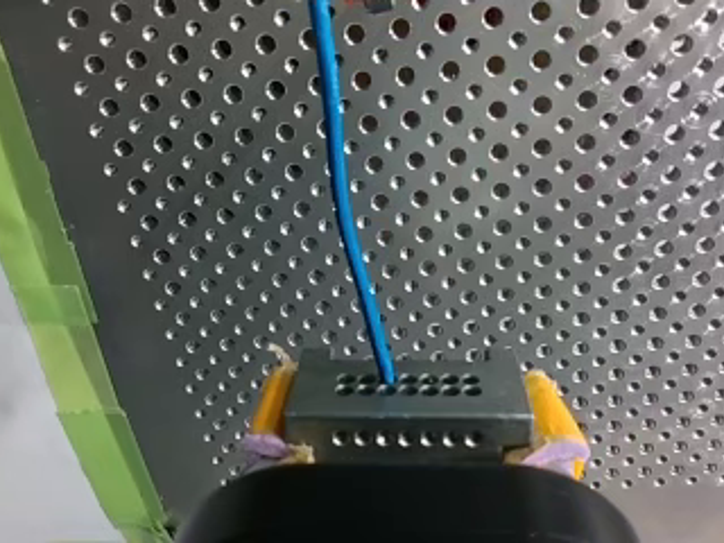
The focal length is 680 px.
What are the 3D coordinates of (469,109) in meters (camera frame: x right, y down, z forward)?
(0.049, -0.074, 0.313)

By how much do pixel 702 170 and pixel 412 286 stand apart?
0.153 meters

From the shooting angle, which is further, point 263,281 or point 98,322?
point 98,322

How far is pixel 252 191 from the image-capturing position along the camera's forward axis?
34.5 centimetres

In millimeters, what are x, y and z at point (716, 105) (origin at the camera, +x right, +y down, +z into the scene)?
(159, -75, 300)

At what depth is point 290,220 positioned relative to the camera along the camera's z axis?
0.351 metres

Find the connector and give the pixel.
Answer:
[406, 415]

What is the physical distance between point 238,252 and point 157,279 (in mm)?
48

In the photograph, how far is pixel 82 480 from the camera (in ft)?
1.537

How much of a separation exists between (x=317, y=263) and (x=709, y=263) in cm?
20.2

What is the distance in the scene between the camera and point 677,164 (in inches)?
12.43

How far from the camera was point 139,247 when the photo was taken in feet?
1.207

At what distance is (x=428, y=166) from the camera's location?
329 millimetres

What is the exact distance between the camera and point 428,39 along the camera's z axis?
0.984ft

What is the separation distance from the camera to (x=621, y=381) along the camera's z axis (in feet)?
1.253

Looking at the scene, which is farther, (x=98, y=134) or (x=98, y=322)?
(x=98, y=322)

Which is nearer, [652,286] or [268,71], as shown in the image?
[268,71]

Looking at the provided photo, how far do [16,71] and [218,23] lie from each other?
0.099 metres
